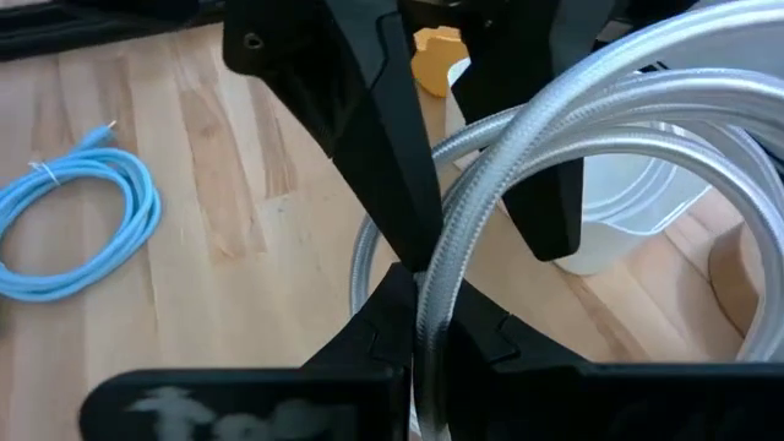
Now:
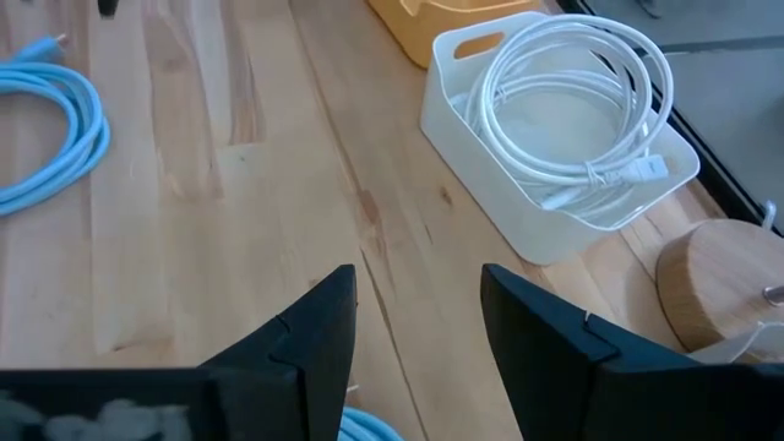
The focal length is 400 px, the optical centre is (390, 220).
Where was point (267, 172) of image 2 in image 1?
[304, 219]
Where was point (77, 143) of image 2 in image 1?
[135, 216]
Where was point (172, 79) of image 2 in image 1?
[208, 144]
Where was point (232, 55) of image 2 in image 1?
[259, 113]
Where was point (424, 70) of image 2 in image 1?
[442, 98]
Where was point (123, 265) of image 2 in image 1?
[184, 323]
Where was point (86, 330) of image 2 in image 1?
hidden
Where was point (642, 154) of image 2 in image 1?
hidden
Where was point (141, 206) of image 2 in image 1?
[194, 266]
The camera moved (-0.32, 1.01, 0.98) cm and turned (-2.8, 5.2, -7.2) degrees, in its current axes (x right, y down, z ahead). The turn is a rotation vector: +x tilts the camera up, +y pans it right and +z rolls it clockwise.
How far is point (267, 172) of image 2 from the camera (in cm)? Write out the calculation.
Same point in image 1: (304, 219)
Lens distortion: small
Without the rotation = (304, 219) rotated by (2.8, -5.2, 7.2) degrees = (267, 186)
Parallax in y = 186 - 172 = 14 px
Pixels from centre = 186 - 220 = -34 px
Depth = (focal length * move down - pixels from centre * move ahead) / parallax = (400 * 1.01 - (-34) * 0.98) / 14 = (404 - (-33.32)) / 14 = 437.32 / 14 = 31.2 cm
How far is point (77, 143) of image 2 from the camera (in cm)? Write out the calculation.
Same point in image 1: (135, 216)
Lens distortion: small
Without the rotation = (135, 216) rotated by (2.8, -5.2, 7.2) degrees = (84, 159)
Parallax in y = 159 - 143 = 16 px
Pixels from centre = 159 - 220 = -61 px
Depth = (focal length * move down - pixels from centre * move ahead) / parallax = (400 * 1.01 - (-61) * 0.98) / 16 = (404 - (-59.78)) / 16 = 463.78 / 16 = 29.0 cm
